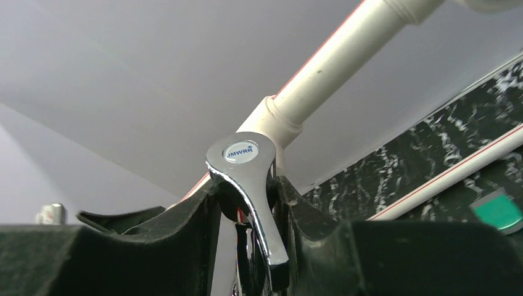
> If you listed the objects in the order a Hebrew reader scans a line, which comes last, the chrome faucet at (242,161) or the white pipe at (345,55)?
the chrome faucet
> Suppose the wrist-camera picture is spun 180 degrees. Of the white pipe at (345,55) or the chrome faucet at (242,161), which ends up closer to the image's bottom?
the white pipe
> If tape were laid horizontally from the left edge of the picture, which would it reach using less tape, the chrome faucet at (242,161) or the white pipe at (345,55)?
the chrome faucet
